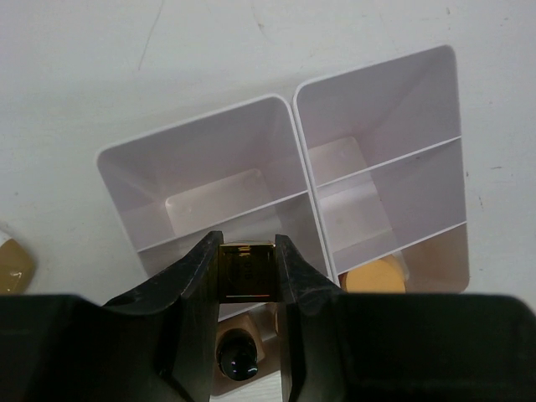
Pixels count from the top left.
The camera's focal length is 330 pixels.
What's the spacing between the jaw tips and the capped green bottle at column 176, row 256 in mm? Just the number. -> Can't see any capped green bottle
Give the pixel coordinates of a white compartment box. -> column 266, row 138
